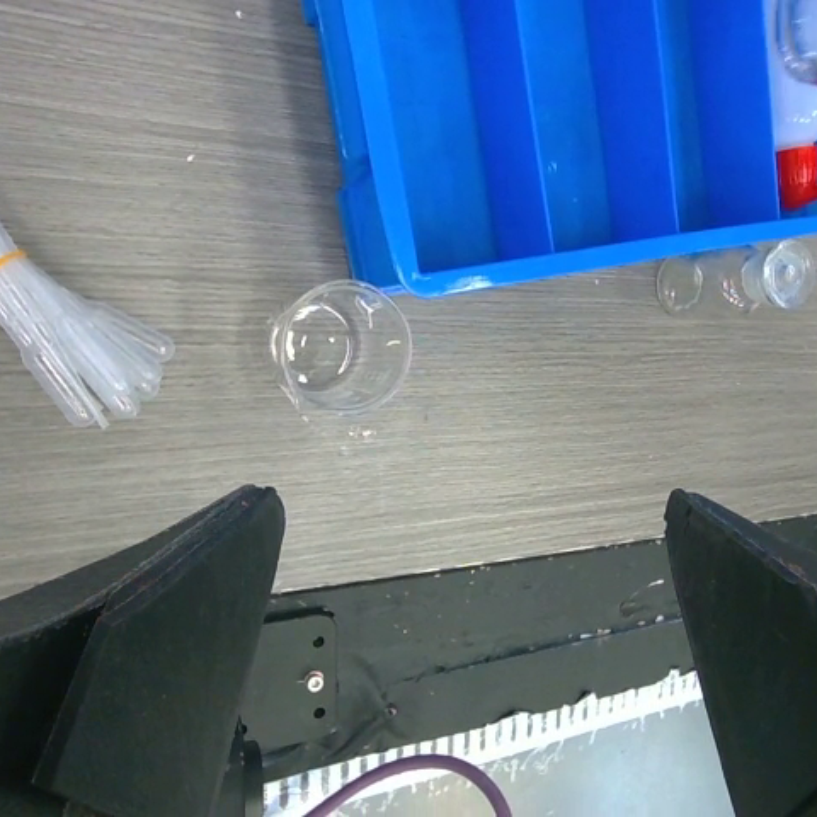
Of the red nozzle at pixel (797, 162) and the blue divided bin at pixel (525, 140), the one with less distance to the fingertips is the blue divided bin.
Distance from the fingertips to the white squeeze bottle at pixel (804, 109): 391 millimetres.
